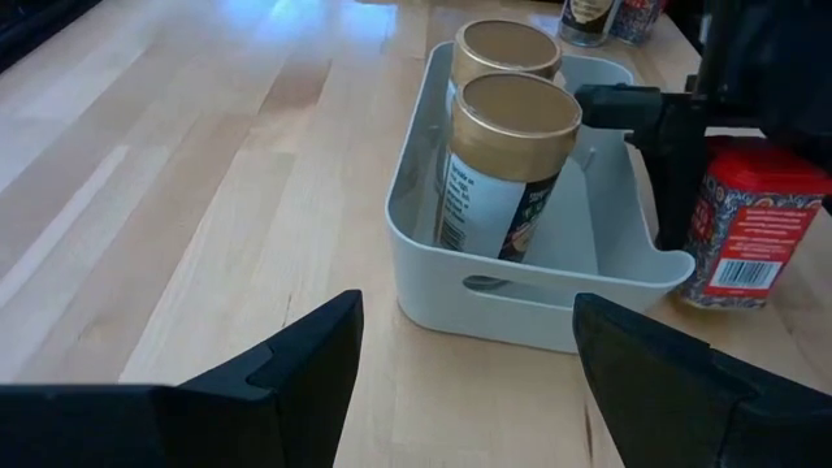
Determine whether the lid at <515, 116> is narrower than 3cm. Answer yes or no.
No.

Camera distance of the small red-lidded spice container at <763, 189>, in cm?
19.7cm.

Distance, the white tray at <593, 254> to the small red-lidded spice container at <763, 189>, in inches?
4.1in.

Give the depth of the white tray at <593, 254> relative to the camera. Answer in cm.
28.3cm.

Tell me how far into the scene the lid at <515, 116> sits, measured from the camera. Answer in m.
0.186m.

